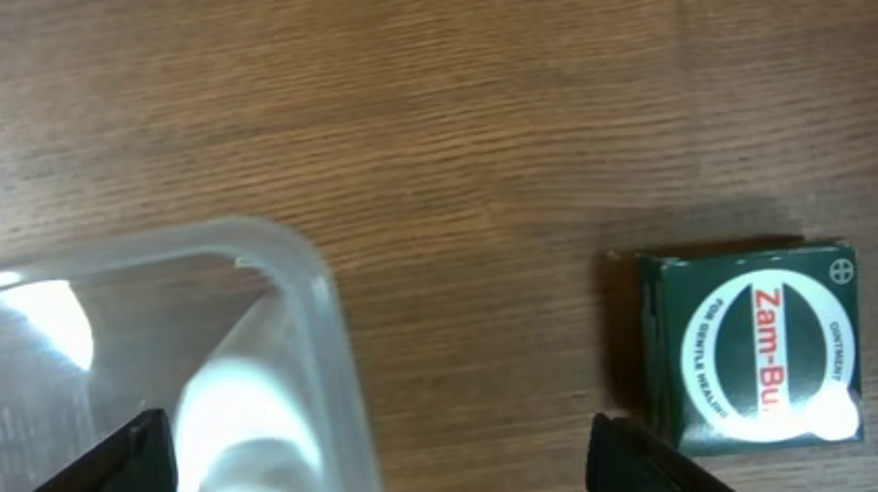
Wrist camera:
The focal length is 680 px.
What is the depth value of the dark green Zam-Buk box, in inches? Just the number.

8.2

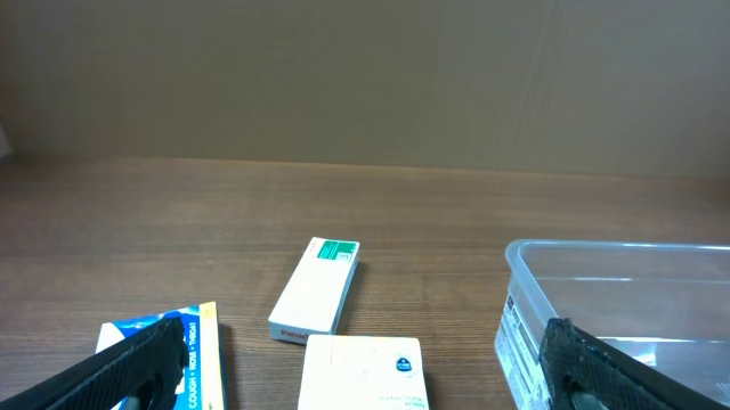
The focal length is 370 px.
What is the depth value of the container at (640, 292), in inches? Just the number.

11.7

